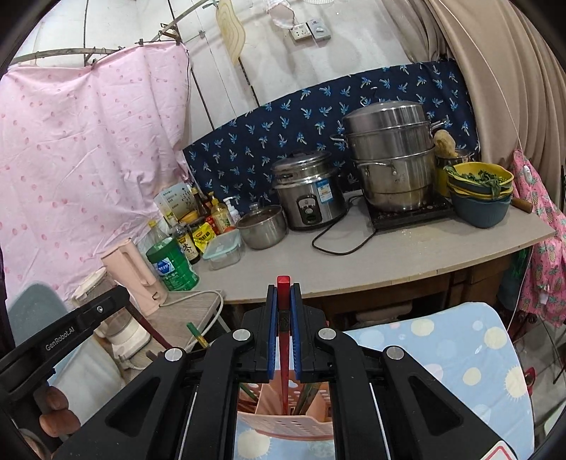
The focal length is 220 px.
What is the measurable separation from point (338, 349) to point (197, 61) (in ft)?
4.524

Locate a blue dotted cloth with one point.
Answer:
[460,354]

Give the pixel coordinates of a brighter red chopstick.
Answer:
[284,389]

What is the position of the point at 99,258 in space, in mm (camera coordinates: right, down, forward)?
(-637, 72, 553)

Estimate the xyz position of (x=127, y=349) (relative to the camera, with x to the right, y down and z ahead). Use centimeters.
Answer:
(-41.6, 29.4, 41.4)

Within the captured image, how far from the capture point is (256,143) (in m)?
0.943

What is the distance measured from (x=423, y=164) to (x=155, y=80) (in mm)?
1206

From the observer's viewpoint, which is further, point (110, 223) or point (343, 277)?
point (110, 223)

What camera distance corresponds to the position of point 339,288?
0.486m

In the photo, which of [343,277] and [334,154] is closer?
[343,277]

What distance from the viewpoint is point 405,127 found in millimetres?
459

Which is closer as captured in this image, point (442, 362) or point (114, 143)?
point (442, 362)

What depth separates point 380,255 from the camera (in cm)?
53.7

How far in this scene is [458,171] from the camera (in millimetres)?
509

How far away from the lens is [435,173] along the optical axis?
0.542 meters

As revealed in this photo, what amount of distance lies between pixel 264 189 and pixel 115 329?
902mm

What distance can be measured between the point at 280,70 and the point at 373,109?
63.5cm

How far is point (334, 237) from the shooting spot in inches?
27.32

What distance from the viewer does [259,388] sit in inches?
10.25
